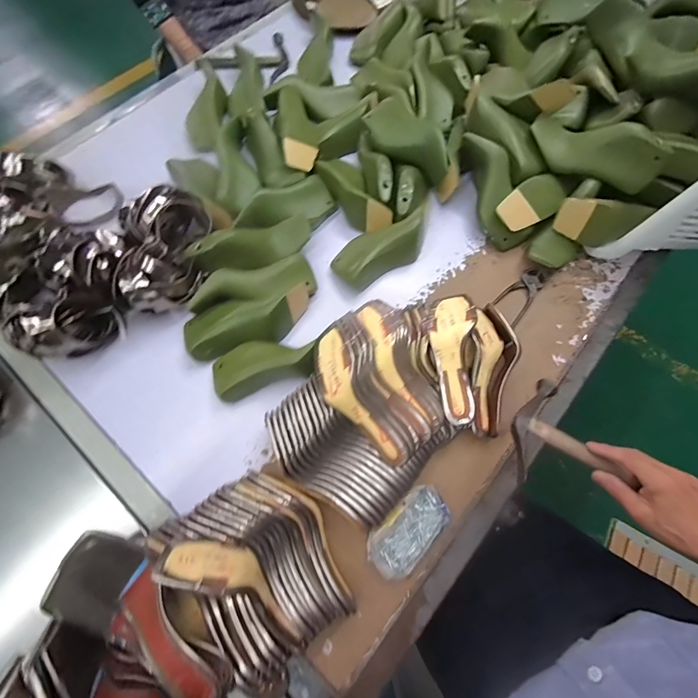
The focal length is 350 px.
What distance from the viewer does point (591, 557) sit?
54.8 cm

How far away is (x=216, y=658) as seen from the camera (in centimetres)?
39.2

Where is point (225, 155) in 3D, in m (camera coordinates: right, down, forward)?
(-0.252, -0.393, 0.719)

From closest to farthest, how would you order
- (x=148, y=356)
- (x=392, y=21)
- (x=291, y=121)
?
(x=148, y=356)
(x=291, y=121)
(x=392, y=21)

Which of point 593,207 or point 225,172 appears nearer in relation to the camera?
point 593,207

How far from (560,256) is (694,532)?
1.666 feet

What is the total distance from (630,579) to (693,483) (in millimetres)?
226

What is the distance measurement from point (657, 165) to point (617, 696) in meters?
0.731

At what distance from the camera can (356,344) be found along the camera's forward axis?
50.3 cm

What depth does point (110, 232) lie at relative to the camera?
61.9 cm

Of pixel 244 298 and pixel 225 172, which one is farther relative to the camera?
pixel 225 172

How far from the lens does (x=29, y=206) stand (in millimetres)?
627

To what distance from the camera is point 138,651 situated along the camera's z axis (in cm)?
40.6

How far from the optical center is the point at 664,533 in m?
0.380

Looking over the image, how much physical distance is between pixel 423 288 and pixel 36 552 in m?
0.862

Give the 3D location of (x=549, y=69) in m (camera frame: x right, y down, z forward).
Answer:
(0.431, -0.600, 0.757)

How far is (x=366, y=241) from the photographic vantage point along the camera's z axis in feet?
2.212

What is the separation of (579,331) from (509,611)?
0.483 meters

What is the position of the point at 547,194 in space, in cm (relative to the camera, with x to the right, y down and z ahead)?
(36.9, -28.6, 65.5)

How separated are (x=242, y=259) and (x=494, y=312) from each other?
45.2 centimetres

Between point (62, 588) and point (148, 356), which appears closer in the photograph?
point (62, 588)

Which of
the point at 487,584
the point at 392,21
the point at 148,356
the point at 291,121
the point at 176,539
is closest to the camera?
the point at 176,539

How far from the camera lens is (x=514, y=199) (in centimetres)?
66.1
